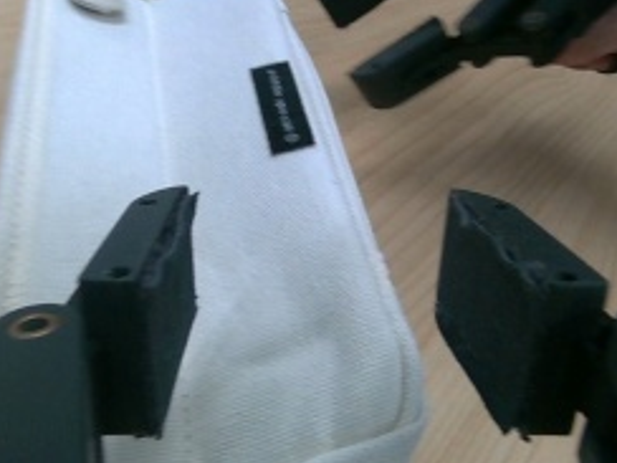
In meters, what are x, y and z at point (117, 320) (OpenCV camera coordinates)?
(-0.027, 0.012, 0.076)

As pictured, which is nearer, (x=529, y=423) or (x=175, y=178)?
(x=529, y=423)

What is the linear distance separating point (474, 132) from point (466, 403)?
0.16 m

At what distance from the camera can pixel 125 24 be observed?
0.24m

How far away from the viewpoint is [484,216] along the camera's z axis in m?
0.10

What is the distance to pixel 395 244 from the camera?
22.7 cm

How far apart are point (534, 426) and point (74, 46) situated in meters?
0.21

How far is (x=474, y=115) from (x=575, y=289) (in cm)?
25.0

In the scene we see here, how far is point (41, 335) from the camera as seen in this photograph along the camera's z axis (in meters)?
0.07

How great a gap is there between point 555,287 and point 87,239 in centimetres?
13.8

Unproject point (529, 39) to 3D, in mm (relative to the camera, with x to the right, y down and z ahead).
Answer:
(77, -67, 195)

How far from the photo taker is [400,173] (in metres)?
0.26

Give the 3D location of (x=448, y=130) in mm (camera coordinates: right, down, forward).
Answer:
(73, -53, 291)

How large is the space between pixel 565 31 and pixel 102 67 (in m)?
0.17

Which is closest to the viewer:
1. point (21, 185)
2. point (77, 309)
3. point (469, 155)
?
point (77, 309)

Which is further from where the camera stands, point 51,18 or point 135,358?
point 51,18

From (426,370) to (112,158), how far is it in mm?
132

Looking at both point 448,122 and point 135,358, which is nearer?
point 135,358

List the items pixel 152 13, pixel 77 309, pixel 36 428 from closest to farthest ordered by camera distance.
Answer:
pixel 36 428, pixel 77 309, pixel 152 13

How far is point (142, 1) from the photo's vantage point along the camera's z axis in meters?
0.25

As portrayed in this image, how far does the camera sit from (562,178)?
0.29 m

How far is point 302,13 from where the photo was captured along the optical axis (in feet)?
1.07

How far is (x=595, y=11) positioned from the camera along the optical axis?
0.648 ft
